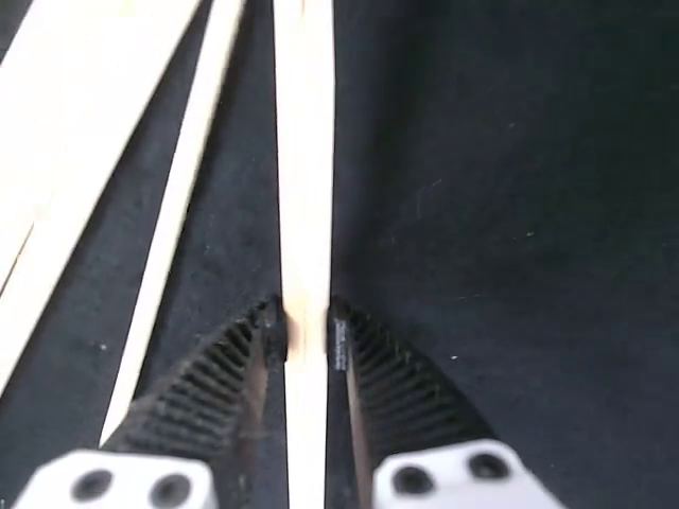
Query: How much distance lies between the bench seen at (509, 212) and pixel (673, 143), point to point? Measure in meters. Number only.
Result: 0.048
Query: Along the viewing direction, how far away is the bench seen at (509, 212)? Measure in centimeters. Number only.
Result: 13.9
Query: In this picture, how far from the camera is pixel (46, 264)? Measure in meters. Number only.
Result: 0.141
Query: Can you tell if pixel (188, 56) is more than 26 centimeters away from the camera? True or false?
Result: false
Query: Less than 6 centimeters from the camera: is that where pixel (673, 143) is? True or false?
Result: false
